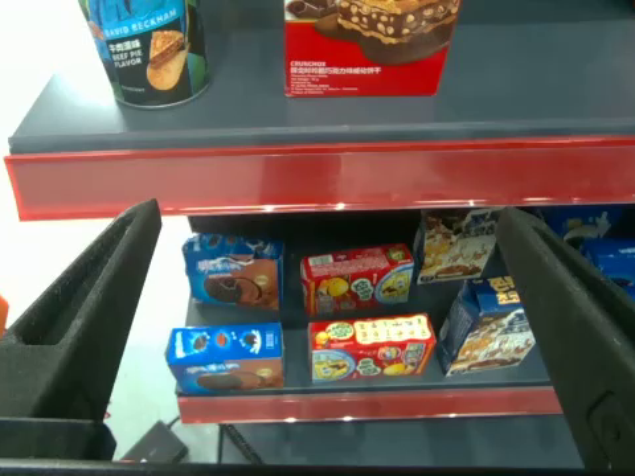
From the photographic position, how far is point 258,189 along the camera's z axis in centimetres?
25.4

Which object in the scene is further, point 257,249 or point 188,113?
point 257,249

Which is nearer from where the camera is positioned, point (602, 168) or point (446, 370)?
point (602, 168)

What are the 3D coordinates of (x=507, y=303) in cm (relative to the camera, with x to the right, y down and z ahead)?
(20.2, 7.0, 47.3)

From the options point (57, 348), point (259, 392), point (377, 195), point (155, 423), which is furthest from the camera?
point (155, 423)

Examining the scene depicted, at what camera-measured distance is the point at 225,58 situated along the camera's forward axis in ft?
1.003

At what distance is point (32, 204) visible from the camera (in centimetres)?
24.6

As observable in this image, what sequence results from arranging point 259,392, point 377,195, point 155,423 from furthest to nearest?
point 155,423, point 259,392, point 377,195

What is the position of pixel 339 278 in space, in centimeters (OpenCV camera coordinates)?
(2.8, 5.4, 57.7)

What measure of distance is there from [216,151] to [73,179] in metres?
0.085

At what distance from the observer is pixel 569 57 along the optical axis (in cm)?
31.6

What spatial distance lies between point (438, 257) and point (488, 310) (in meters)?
0.160

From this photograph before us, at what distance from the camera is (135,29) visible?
229 mm

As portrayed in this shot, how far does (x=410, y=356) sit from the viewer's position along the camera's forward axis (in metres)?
0.535

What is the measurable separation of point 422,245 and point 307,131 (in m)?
0.393

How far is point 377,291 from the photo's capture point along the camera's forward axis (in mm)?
610

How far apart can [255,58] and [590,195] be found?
0.769ft

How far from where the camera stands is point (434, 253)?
0.617m

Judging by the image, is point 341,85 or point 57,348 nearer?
point 57,348

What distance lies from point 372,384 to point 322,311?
0.401 feet

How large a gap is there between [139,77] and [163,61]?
18 millimetres

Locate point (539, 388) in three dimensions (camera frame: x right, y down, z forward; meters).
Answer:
(0.282, 0.192, 0.562)

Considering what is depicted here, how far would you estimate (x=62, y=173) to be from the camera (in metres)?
0.241
